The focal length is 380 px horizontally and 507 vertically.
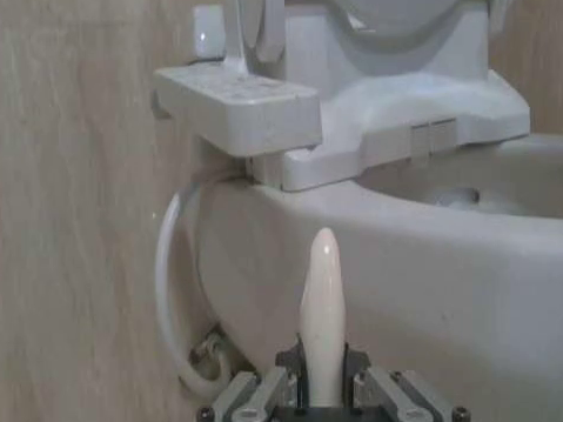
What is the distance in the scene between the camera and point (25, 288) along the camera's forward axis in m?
0.567

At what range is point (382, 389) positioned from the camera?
14.0 centimetres

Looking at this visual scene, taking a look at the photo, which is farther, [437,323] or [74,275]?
[74,275]

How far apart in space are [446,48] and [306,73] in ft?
0.639

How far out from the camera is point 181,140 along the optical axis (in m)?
0.653

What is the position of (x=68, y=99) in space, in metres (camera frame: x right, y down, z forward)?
(-0.309, -0.121, 0.583)

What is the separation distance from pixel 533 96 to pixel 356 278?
0.645 m

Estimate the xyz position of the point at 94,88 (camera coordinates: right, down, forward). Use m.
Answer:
(-0.278, -0.135, 0.597)

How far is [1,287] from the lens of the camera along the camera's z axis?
55.5 centimetres

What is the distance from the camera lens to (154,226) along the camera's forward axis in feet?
2.094

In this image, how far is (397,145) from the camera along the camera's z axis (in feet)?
1.414

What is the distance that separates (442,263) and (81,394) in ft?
1.913

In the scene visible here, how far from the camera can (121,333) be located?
2.041 feet

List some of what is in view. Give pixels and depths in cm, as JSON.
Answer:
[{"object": "toilet brush", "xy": [321, 309], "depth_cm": 18.4}]

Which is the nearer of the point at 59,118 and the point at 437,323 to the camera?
the point at 437,323

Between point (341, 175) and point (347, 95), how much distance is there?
0.316 ft

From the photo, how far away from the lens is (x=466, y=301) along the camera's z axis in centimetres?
22.8
